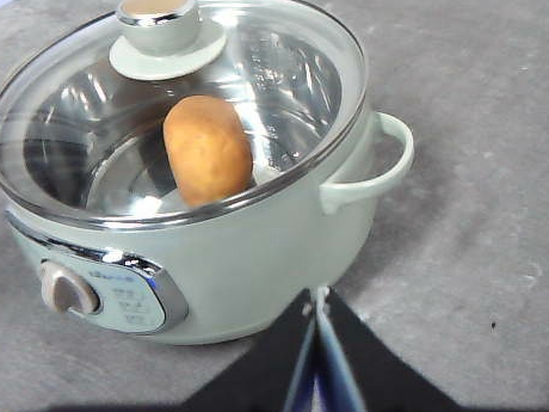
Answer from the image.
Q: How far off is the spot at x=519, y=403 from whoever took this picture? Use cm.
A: 31.2 centimetres.
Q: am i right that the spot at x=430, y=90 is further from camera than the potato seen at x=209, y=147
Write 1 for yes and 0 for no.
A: 1
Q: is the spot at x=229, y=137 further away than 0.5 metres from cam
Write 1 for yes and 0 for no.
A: 0
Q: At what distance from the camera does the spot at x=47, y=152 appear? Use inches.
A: 14.3 inches from the camera.
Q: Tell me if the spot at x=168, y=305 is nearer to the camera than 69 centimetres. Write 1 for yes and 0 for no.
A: 1
